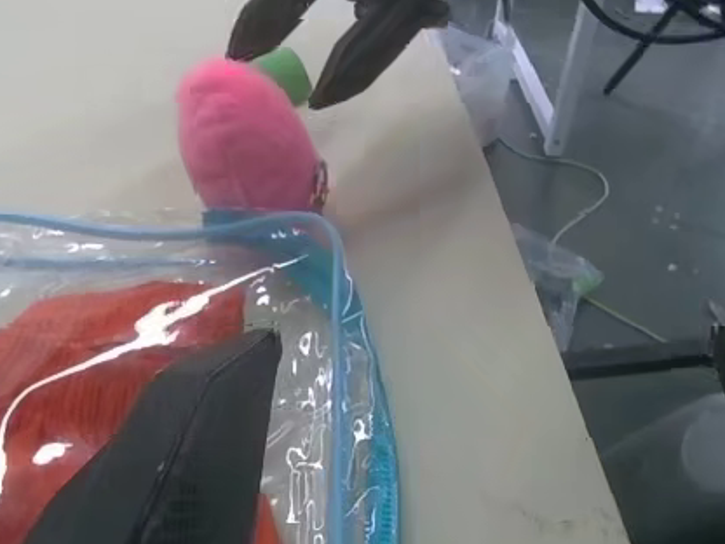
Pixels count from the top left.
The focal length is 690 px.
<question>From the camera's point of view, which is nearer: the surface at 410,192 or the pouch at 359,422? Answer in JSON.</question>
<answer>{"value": "pouch at 359,422"}</answer>
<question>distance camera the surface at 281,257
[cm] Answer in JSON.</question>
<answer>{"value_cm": 33.4}</answer>
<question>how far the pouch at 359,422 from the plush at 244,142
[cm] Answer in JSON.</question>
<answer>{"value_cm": 13.5}</answer>
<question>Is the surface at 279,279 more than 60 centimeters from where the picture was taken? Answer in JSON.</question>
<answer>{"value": false}</answer>
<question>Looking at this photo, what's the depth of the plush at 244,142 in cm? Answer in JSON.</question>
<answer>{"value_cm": 31.5}</answer>
